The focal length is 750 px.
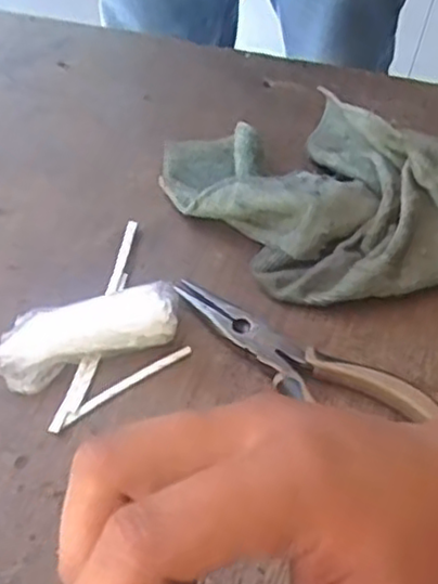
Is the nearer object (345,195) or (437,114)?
(345,195)

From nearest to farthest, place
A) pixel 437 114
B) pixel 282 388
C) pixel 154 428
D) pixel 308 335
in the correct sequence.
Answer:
pixel 154 428 < pixel 282 388 < pixel 308 335 < pixel 437 114

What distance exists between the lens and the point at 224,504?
0.594 ft

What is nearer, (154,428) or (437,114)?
(154,428)

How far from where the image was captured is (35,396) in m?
0.44

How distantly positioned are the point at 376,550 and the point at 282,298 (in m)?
0.29

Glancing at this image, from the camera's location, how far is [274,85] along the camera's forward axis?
61.4 cm

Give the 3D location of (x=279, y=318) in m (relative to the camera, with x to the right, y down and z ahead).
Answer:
(0.038, 0.016, 0.472)

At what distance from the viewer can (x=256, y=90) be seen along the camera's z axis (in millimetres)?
615

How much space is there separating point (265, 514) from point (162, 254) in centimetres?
34.2

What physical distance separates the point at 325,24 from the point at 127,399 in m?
0.52

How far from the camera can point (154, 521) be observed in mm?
179

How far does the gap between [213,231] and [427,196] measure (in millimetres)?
148

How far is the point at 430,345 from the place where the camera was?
446 mm

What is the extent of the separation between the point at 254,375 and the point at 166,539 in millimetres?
266

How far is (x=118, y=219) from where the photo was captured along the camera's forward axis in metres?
0.53

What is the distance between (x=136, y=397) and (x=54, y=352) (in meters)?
0.05

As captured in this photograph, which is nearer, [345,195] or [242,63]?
[345,195]

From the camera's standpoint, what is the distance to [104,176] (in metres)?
0.56

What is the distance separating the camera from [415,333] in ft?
1.49

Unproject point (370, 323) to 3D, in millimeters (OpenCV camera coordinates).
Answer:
(94, 20, 460)

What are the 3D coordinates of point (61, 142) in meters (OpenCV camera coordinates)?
(-0.120, -0.115, 0.590)

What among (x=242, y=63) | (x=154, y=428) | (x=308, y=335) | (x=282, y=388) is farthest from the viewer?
(x=242, y=63)
